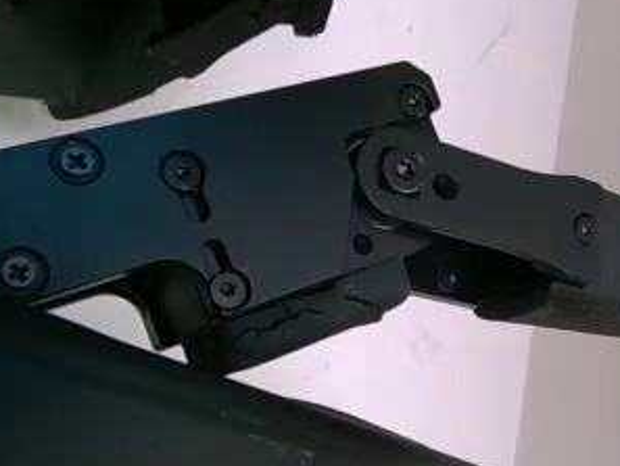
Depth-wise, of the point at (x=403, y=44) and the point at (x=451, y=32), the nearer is the point at (x=403, y=44).
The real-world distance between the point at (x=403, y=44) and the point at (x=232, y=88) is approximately 18.6 cm.
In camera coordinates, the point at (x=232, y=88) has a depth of 33.3 cm.
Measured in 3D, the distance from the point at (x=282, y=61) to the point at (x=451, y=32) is 24.1 cm.
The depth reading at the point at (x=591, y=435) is 71.2 cm.
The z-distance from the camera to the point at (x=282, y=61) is 36.6 cm.
